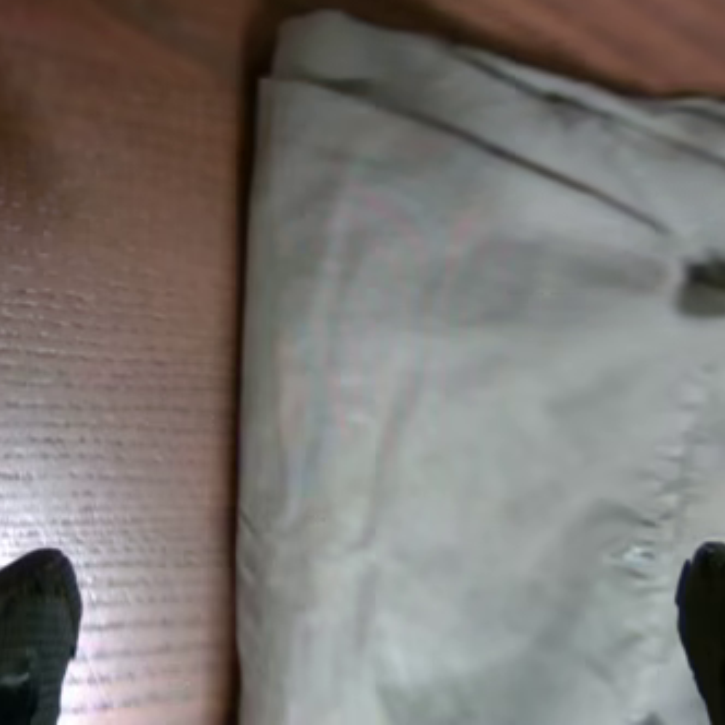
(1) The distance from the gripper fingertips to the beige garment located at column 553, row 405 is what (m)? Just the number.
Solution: 0.169
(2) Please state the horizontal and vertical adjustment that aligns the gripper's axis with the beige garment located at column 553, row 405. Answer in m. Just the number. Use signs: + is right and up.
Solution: [0.062, -0.062]
